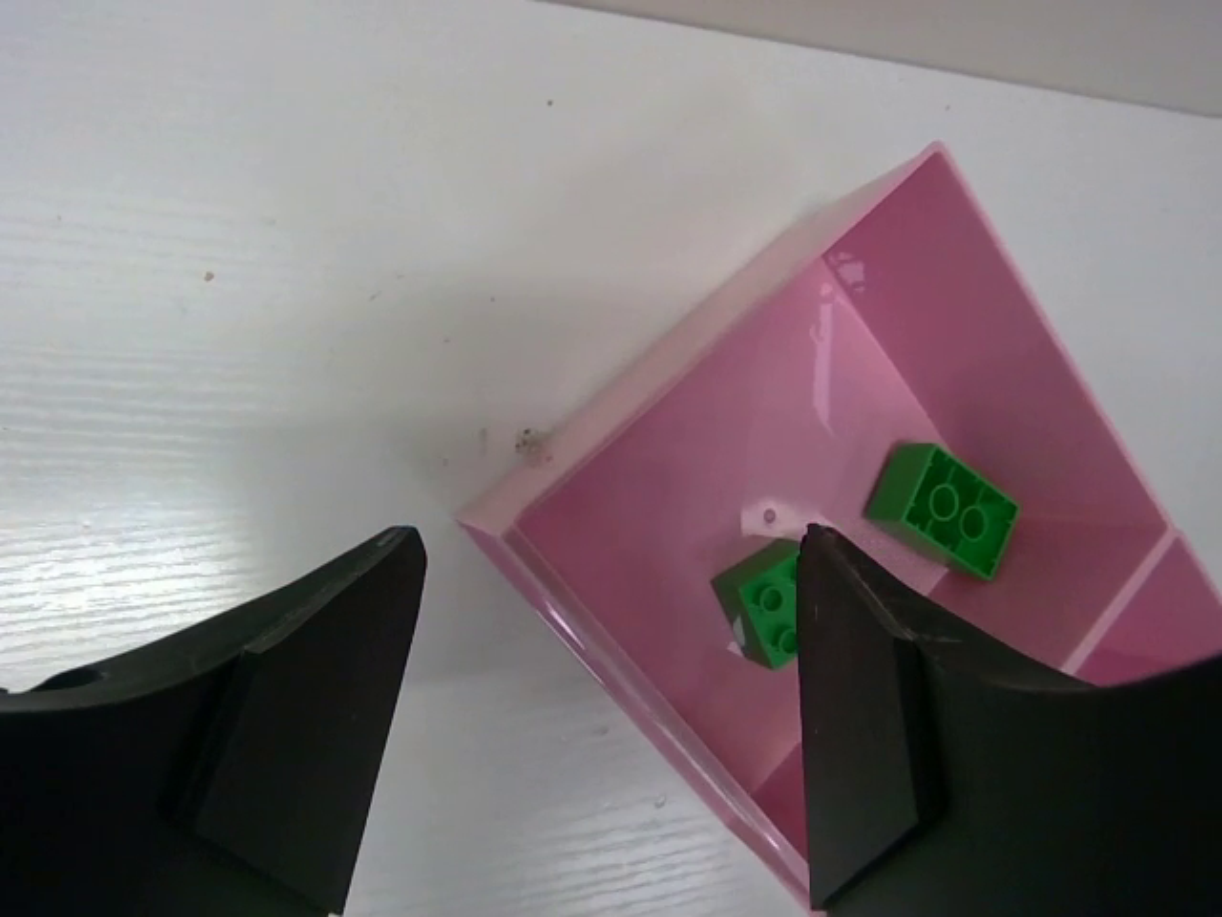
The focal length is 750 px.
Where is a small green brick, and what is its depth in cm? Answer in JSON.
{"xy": [936, 505], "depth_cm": 27.1}
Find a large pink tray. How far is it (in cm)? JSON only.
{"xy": [884, 325], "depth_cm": 27.7}
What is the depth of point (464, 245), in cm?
23.5
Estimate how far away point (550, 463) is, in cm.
20.9
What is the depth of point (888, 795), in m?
0.083
